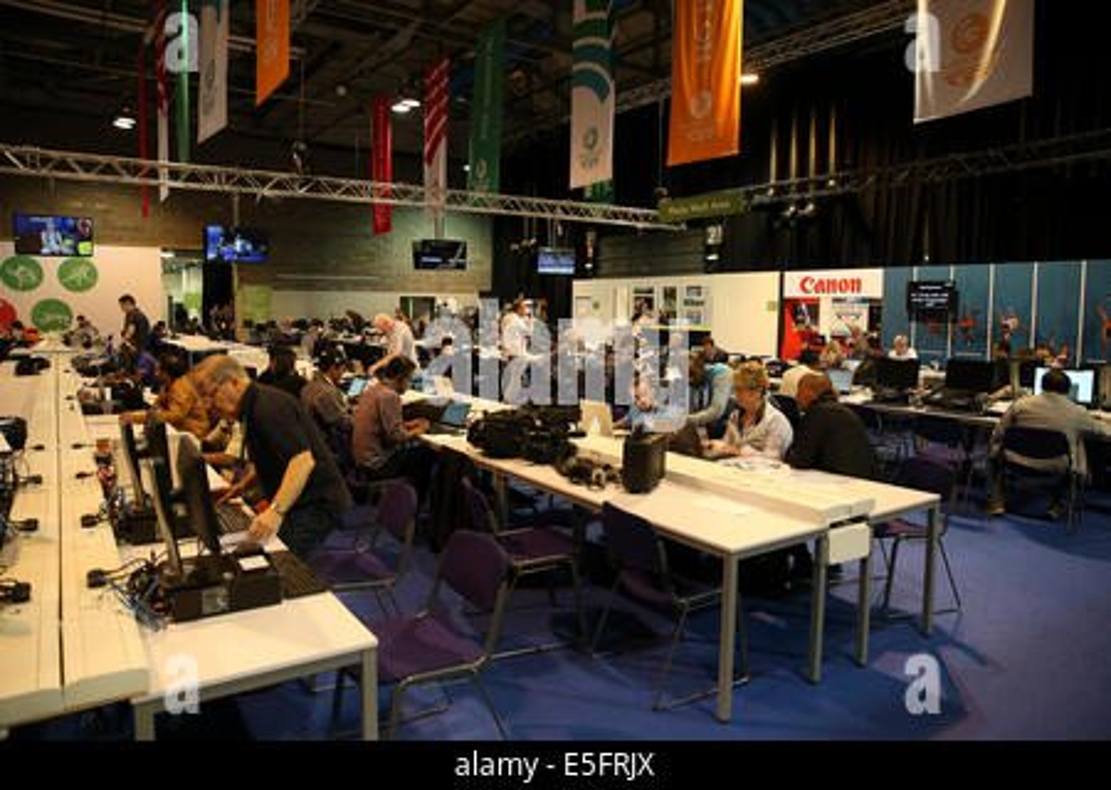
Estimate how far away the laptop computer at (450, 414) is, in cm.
560.5
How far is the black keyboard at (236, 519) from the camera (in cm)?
313.7
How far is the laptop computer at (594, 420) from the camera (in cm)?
517.2
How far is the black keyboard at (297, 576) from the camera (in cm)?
245.8
